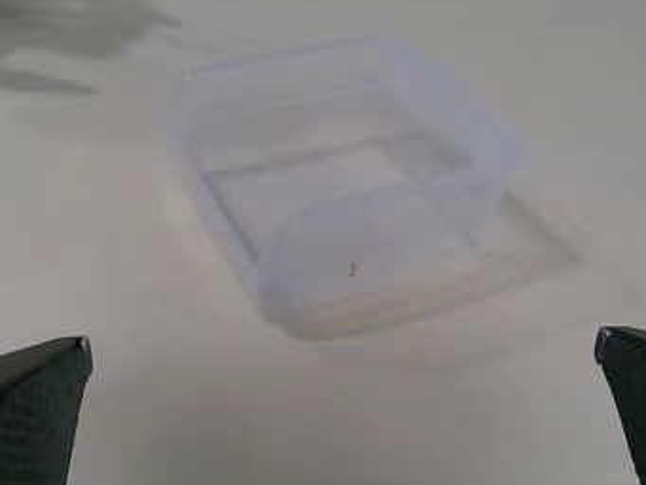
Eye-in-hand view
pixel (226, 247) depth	27.8 centimeters.
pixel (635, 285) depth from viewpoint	27.4 centimeters.
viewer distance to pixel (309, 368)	23.7 centimeters.
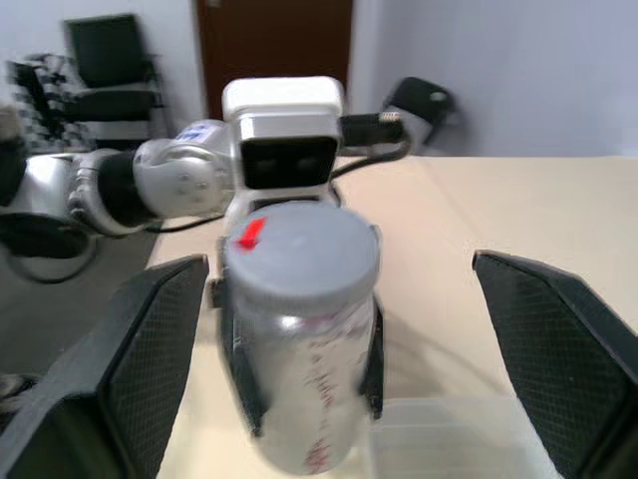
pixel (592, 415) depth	6.1 centimeters.
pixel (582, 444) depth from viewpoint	6.4 centimeters.
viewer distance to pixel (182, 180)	25.5 centimeters.
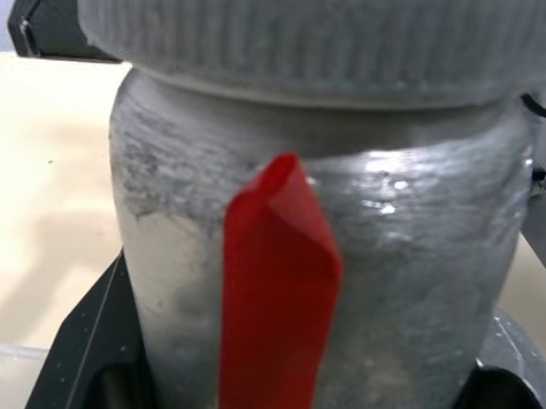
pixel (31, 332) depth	23.5 centimeters.
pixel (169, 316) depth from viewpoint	5.5 centimeters.
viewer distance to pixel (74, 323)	6.3 centimeters.
